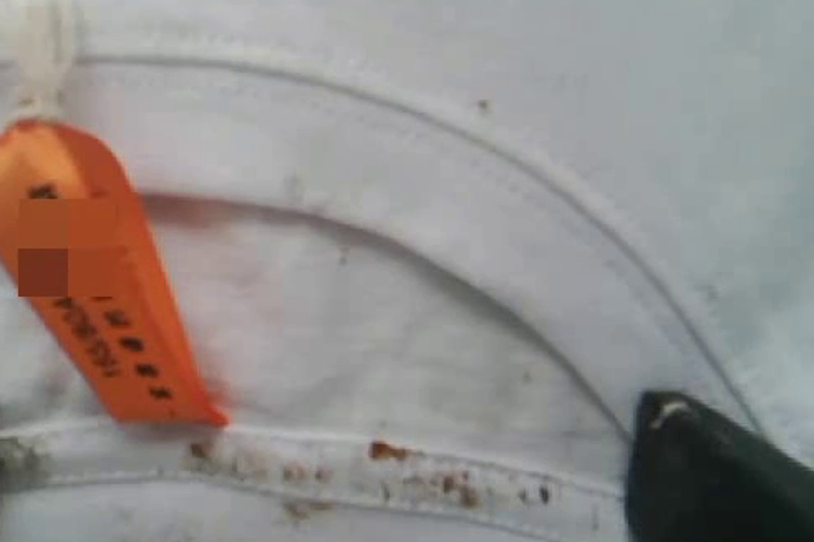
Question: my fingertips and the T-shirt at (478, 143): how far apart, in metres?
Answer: 0.050 metres.

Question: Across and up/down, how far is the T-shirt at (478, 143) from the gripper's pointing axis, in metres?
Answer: 0.022 metres right, 0.045 metres up.

